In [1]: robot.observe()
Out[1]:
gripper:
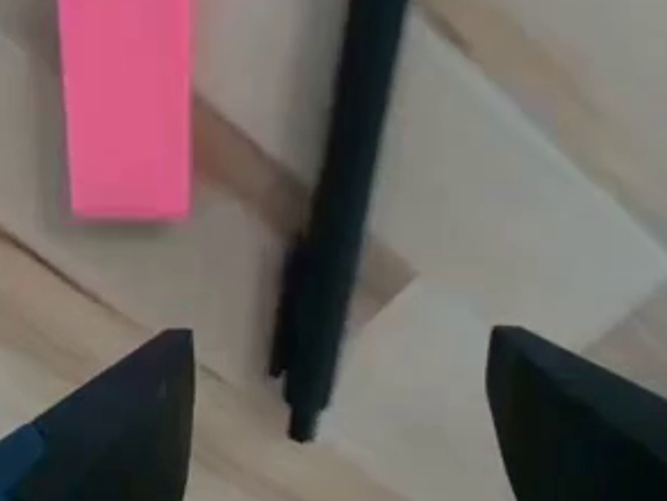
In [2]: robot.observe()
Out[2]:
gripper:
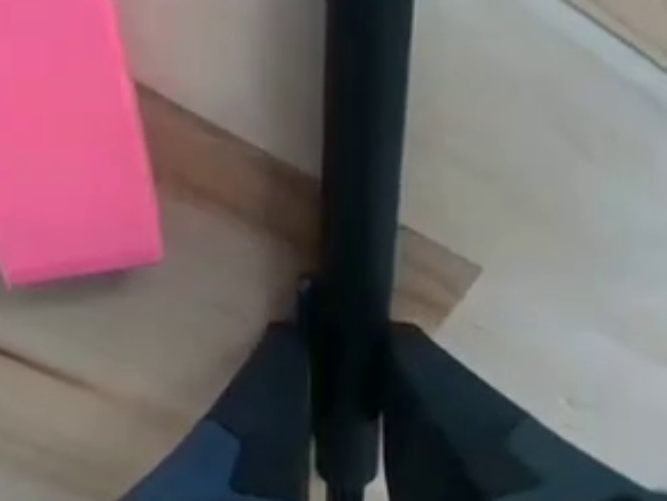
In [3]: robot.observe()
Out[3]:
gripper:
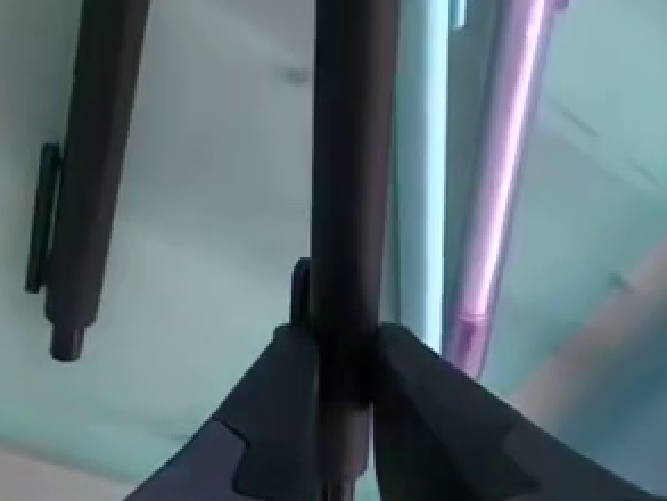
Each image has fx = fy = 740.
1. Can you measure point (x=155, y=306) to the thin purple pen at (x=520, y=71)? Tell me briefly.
About 0.086 meters, straight-line.
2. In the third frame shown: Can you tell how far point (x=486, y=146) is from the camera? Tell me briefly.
0.149 meters from the camera.
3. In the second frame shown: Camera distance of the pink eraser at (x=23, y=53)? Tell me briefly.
Somewhere near 0.074 meters.
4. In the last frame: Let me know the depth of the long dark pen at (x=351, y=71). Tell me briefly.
Roughly 0.086 meters from the viewpoint.
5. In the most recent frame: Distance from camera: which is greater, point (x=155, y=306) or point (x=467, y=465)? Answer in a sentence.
Point (x=155, y=306) is farther.
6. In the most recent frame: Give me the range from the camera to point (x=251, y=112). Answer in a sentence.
I'd say 0.135 meters.
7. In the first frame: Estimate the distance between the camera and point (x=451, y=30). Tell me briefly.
Around 0.125 meters.
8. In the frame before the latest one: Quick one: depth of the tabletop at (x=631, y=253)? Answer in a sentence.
That's 0.108 meters.
